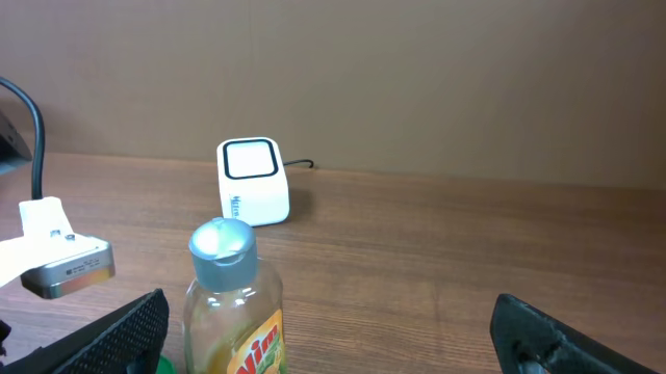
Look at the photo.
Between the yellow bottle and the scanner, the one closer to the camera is the yellow bottle.
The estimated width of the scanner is nine centimetres.
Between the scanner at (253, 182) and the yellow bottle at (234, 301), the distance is thirty centimetres.
